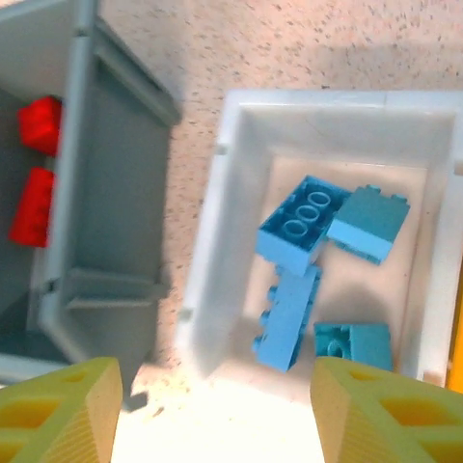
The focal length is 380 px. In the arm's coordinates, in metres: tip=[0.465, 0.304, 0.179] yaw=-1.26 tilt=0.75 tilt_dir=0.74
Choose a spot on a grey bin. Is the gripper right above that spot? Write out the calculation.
Grey bin: at (13, 313)
Where the gripper would land: (299, 341)
Error right in the image ≈ -0.238 m
Error up in the image ≈ 0.019 m
Image right, in the arm's axes = (cos(yaw), sin(yaw)) = (cos(-1.26), sin(-1.26)) = (0.306, -0.952)
Image up, in the arm's axes = (-sin(yaw), cos(yaw)) = (0.952, 0.306)
Move = error right · image right + error up · image up = -0.238 · (0.306, -0.952) + 0.019 · (0.952, 0.306) = (-0.055, 0.232) m
Goal = tip + move = (0.465, 0.304) + (-0.055, 0.232) = (0.410, 0.536) m
Distance to move = √((-0.055)² + 0.232²) = 0.238 m
Lined up (within 0.02 m)? 0.238 ≥ 0.02, so no
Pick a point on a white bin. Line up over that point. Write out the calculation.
White bin: at (411, 144)
Where the gripper would land: (299, 341)
Error right in the image ≈ 0.066 m
Error up in the image ≈ 0.102 m
Image right, in the arm's axes = (cos(yaw), sin(yaw)) = (cos(-1.26), sin(-1.26)) = (0.306, -0.952)
Image up, in the arm's axes = (-sin(yaw), cos(yaw)) = (0.952, 0.306)
Move = error right · image right + error up · image up = 0.066 · (0.306, -0.952) + 0.102 · (0.952, 0.306) = (0.117, -0.032) m
Goal = tip + move = (0.465, 0.304) + (0.117, -0.032) = (0.582, 0.272) m
Distance to move = √(0.117² + (-0.032)²) = 0.121 m
Lined up to begin with (within 0.02 m)? 0.121 ≥ 0.02, so no
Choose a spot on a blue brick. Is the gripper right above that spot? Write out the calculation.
Blue brick: at (290, 240)
Where the gripper would land: (299, 341)
Error right in the image ≈ 0.001 m
Error up in the image ≈ 0.054 m
Image right, in the arm's axes = (cos(yaw), sin(yaw)) = (cos(-1.26), sin(-1.26)) = (0.306, -0.952)
Image up, in the arm's axes = (-sin(yaw), cos(yaw)) = (0.952, 0.306)
Move = error right · image right + error up · image up = 0.001 · (0.306, -0.952) + 0.054 · (0.952, 0.306) = (0.052, 0.016) m
Goal = tip + move = (0.465, 0.304) + (0.052, 0.016) = (0.517, 0.320) m
Distance to move = √(0.052² + 0.016²) = 0.054 m
Lined up (within 0.02 m)? 0.054 ≥ 0.02, so no
